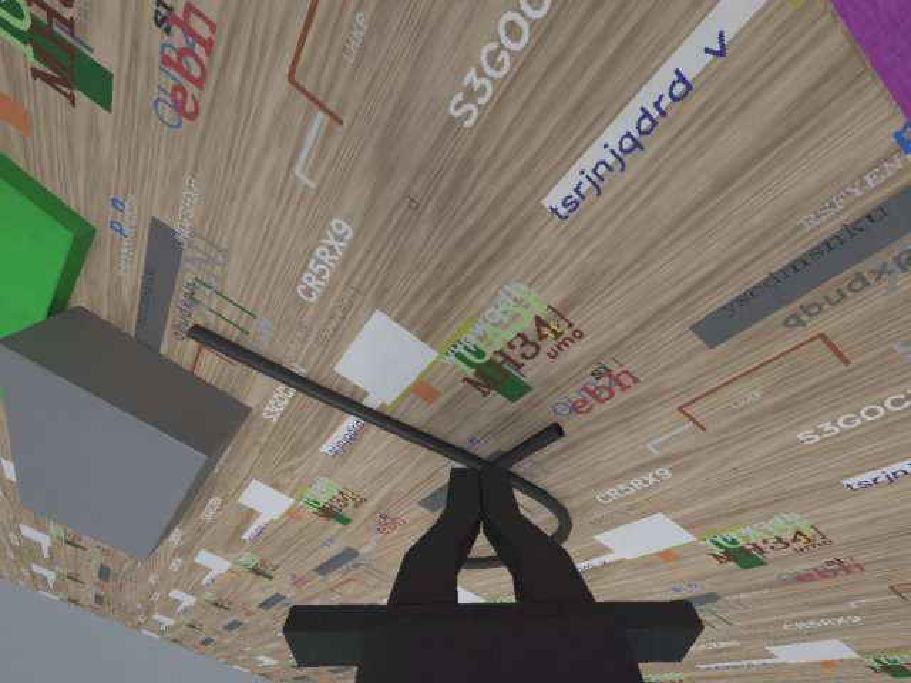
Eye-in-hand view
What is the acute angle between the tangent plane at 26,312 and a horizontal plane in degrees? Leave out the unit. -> 0
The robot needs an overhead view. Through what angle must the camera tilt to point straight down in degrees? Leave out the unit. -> 35
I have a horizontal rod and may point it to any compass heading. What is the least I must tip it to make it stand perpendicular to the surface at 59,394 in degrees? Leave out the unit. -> 90
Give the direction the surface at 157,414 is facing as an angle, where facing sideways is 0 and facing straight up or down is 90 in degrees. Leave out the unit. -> 0
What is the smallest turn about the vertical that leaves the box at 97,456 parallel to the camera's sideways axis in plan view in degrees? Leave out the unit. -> 51
